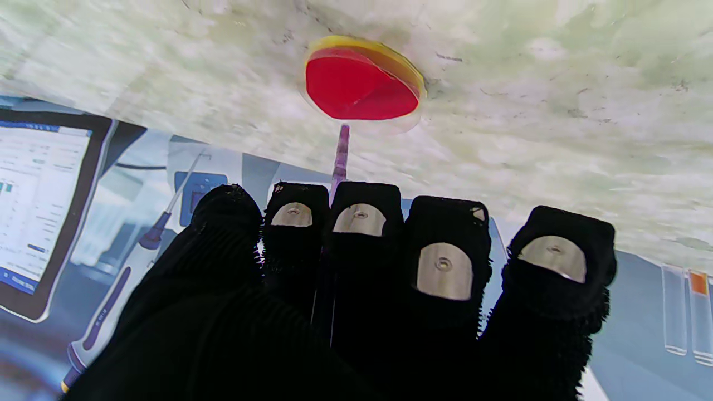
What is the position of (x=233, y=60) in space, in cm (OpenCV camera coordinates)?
(-9.0, -10.5, 22.8)

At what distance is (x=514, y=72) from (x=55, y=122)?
0.835m

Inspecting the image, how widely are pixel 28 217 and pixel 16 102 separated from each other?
0.988 feet

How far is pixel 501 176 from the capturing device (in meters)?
0.283

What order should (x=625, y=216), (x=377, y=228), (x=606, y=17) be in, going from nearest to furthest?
1. (x=377, y=228)
2. (x=606, y=17)
3. (x=625, y=216)

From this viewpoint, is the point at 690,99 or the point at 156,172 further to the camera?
the point at 156,172

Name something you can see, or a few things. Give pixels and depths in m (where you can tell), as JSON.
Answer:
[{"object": "thin glass rod", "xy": [341, 153]}, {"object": "red filter paper", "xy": [360, 86], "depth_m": 0.188}]

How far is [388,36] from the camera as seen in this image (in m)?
0.162

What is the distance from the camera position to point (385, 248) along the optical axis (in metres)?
0.081

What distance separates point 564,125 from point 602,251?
0.149 m

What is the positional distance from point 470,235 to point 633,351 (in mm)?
492

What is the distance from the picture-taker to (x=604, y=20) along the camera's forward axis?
120 millimetres

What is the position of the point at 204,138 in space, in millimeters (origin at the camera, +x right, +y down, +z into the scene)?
(-221, -91, 452)

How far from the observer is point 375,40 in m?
0.168

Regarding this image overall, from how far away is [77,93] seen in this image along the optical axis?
0.430 metres

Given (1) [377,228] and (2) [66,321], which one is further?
(2) [66,321]

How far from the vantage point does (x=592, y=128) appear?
0.602ft

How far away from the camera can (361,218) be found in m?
0.084
